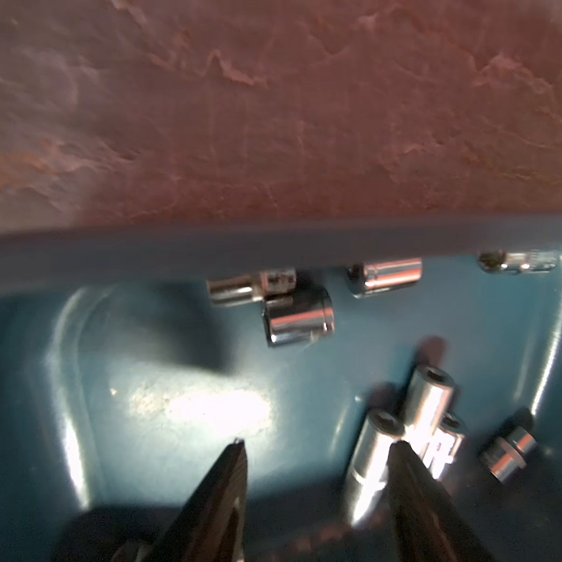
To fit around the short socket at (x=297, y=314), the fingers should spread 0.021 meters.
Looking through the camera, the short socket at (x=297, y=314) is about 0.097 meters away.
